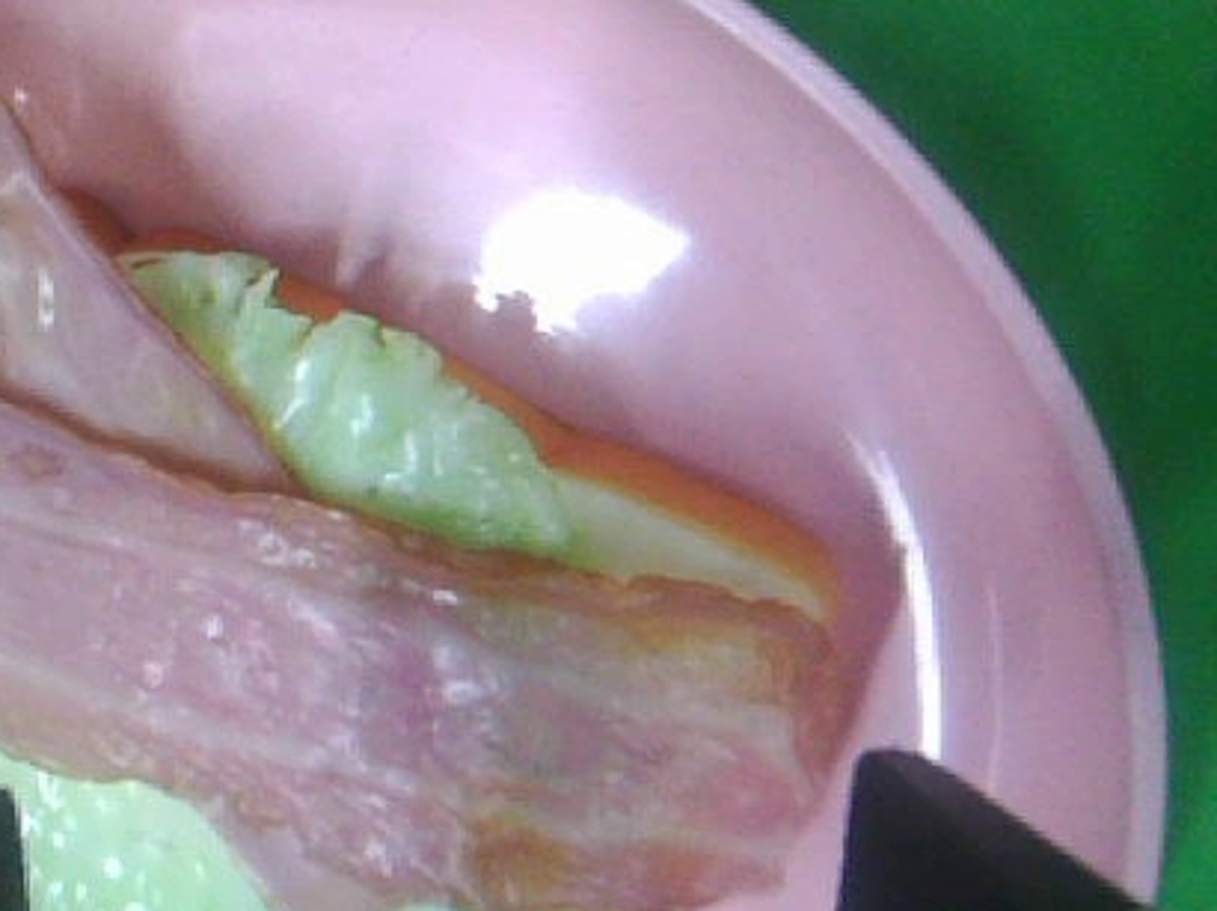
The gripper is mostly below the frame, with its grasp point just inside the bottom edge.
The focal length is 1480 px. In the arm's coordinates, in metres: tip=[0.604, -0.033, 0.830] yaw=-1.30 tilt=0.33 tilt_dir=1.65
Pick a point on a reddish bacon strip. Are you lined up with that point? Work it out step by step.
Reddish bacon strip: at (491, 737)
Where the gripper would land: (551, 639)
Offset right in the image ≈ -0.007 m
Offset up in the image ≈ -0.014 m
Image right, in the arm's axes = (cos(yaw), sin(yaw)) = (cos(-1.30), sin(-1.30)) = (0.267, -0.964)
Image up, in the arm's axes = (-sin(yaw), cos(yaw)) = (0.964, 0.267)
Move = offset right × image right + offset up × image up = -0.007 × (0.267, -0.964) + (-0.014) × (0.964, 0.267) = (-0.015, 0.003) m
New position = tip + move = (0.604, -0.033) + (-0.015, 0.003) = (0.589, -0.030) m
Length of the move = √((-0.015)² + 0.003²) = 0.015 m
Lined up (within 0.02 m)? 0.015 < 0.02, so yes
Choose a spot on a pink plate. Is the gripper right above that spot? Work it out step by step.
Pink plate: at (399, 72)
Where the gripper would land: (551, 639)
Offset right in the image ≈ -0.029 m
Offset up in the image ≈ 0.061 m
Image right, in the arm's axes = (cos(yaw), sin(yaw)) = (cos(-1.30), sin(-1.30)) = (0.267, -0.964)
Image up, in the arm's axes = (-sin(yaw), cos(yaw)) = (0.964, 0.267)
Move = offset right × image right + offset up × image up = -0.029 × (0.267, -0.964) + 0.061 × (0.964, 0.267) = (0.051, 0.044) m
New position = tip + move = (0.604, -0.033) + (0.051, 0.044) = (0.655, 0.011) m
Length of the move = √(0.051² + 0.044²) = 0.067 m
Lined up (within 0.02 m)? 0.067 ≥ 0.02, so no
